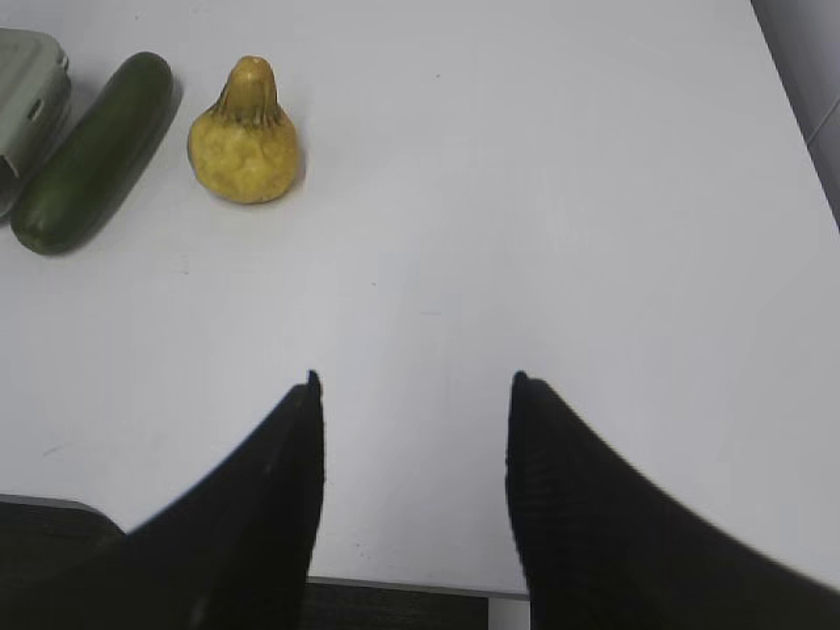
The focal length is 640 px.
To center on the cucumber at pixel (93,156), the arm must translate left.
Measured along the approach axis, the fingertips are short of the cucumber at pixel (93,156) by 30.0cm.
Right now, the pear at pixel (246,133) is 30.7cm from the gripper tips.
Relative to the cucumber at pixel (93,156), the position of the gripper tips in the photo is lower.
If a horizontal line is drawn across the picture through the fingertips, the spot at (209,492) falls below it.
